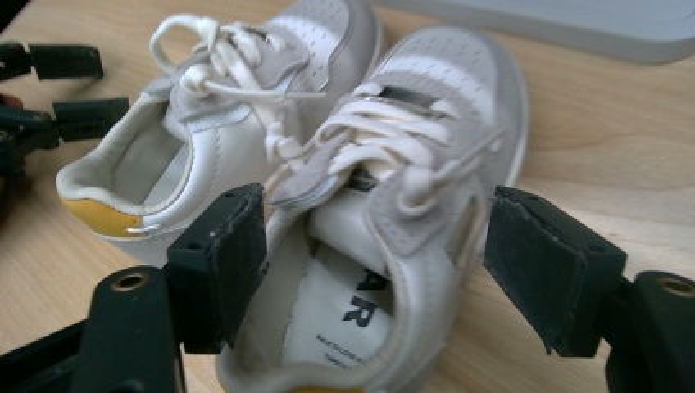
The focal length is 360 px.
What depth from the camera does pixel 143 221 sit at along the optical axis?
0.397 feet

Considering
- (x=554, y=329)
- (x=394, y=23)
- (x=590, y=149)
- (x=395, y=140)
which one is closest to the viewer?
(x=554, y=329)

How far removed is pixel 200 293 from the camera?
0.07 metres

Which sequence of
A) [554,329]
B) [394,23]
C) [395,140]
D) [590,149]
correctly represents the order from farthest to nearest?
[394,23], [590,149], [395,140], [554,329]

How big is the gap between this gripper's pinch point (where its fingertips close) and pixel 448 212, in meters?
0.02

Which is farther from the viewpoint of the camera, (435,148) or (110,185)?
(110,185)

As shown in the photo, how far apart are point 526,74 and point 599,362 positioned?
120mm

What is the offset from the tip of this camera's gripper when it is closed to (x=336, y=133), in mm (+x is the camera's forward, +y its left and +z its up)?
(3, 12, 27)

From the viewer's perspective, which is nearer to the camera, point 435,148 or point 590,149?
point 435,148

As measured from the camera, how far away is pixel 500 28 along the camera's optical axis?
174mm

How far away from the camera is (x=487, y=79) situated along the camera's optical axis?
0.420ft

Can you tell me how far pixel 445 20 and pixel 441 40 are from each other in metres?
0.06

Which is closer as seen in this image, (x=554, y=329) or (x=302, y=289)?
(x=554, y=329)

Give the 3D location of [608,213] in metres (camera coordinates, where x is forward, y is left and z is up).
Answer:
(0.131, -0.097, -0.007)

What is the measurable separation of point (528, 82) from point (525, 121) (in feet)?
0.15

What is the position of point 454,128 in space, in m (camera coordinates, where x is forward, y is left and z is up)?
(0.113, -0.034, 0.021)

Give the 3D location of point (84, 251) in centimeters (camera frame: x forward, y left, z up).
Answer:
(20.6, 15.3, -3.2)

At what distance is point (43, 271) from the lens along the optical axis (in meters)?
0.21

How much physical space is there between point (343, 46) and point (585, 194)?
0.12 m

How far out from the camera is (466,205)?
0.306ft

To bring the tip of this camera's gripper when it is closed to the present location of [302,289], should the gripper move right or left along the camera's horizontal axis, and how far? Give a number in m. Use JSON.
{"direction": "left", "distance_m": 0.024}

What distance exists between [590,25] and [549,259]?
0.13 m

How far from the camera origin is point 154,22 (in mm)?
269

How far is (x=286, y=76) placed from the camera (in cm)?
14.3

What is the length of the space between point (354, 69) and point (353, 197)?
0.246 feet

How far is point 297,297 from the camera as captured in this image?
4.85 inches

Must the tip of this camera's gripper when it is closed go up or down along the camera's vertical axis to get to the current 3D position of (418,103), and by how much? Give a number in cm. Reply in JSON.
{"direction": "up", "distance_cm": 3.8}
